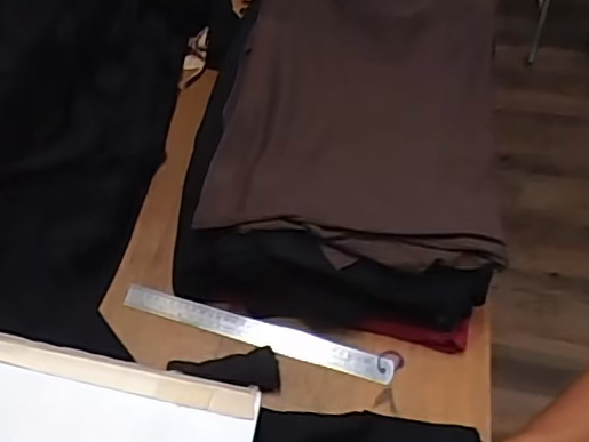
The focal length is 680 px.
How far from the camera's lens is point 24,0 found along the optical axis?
73.1cm

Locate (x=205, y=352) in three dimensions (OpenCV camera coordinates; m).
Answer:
(-0.109, 0.155, 0.804)

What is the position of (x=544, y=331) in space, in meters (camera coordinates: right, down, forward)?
(0.579, 0.259, 1.707)

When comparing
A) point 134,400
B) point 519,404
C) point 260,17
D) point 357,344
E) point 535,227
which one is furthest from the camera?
point 535,227

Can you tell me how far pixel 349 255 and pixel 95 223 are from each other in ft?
1.017

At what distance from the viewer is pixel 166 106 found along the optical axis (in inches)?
37.90

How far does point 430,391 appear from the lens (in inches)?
30.79

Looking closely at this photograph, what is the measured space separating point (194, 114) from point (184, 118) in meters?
0.021

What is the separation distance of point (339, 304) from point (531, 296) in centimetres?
109.6

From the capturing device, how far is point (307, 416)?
2.333 feet

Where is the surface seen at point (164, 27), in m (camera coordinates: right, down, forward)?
(-0.200, -0.294, 1.010)

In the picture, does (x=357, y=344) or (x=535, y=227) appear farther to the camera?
(x=535, y=227)

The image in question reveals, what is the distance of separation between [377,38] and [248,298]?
43.3 centimetres

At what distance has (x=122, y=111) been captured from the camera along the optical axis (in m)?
0.864

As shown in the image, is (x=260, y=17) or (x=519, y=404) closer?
(x=260, y=17)

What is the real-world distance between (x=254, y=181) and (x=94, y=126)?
0.674ft

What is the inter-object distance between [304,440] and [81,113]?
0.441m

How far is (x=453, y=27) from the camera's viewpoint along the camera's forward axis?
1.015 m

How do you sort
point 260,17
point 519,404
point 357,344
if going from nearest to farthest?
1. point 357,344
2. point 260,17
3. point 519,404

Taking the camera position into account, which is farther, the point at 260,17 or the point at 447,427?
the point at 260,17

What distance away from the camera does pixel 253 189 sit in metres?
0.826

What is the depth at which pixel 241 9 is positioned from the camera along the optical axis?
1127mm

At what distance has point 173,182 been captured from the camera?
90.0 centimetres
